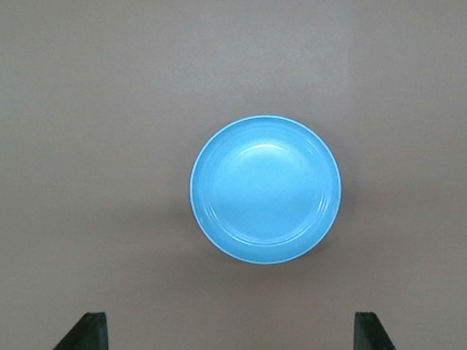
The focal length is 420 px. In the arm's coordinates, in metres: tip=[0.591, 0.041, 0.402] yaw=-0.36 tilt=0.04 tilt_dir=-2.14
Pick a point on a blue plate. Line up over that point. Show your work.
Blue plate: at (266, 183)
Where the gripper would land: (253, 172)
Gap right in the picture ~ 0.016 m
Gap up in the picture ~ -0.015 m
Picture right, in the arm's axes = (cos(yaw), sin(yaw)) = (cos(-0.36), sin(-0.36)) = (0.936, -0.352)
Picture up, in the arm's axes = (-sin(yaw), cos(yaw)) = (0.352, 0.936)
Move = gap right * picture right + gap up * picture up = 0.016 * (0.936, -0.352) + (-0.015) * (0.352, 0.936) = (0.010, -0.020) m
New position = tip + move = (0.591, 0.041) + (0.010, -0.020) = (0.601, 0.021) m
Distance to move = sqrt(0.010**2 + (-0.020)**2) = 0.022 m
Already lined up (within 0.02 m)? 0.022 >= 0.02, so no
